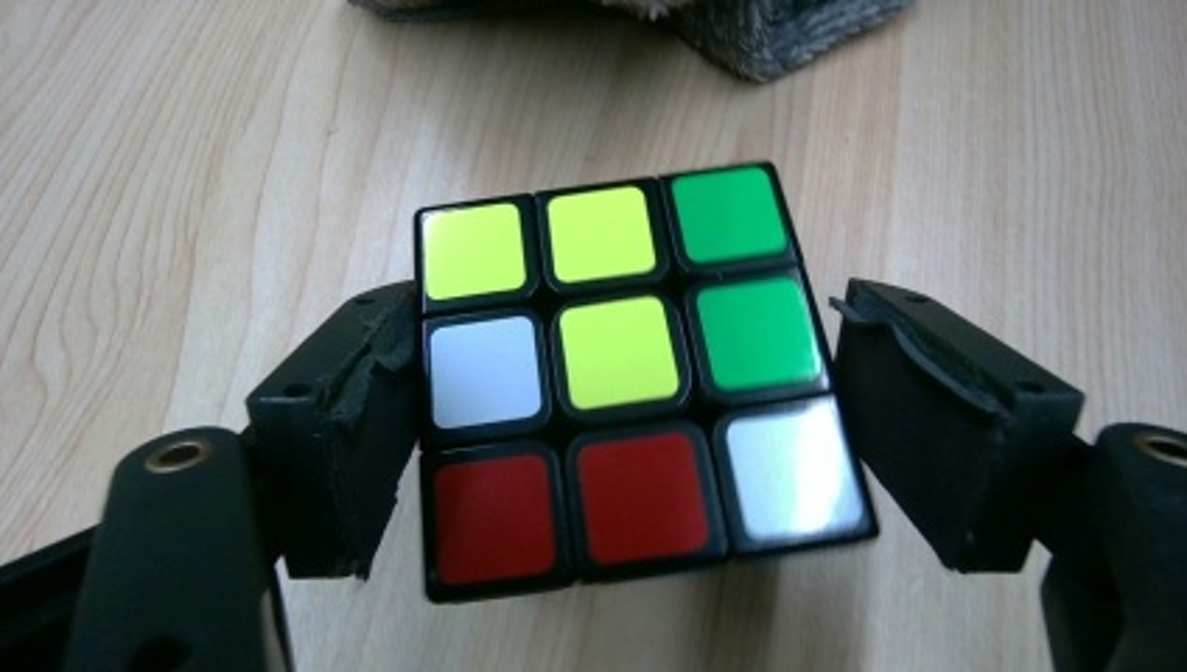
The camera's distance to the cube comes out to 3 in.
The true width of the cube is 2 in.
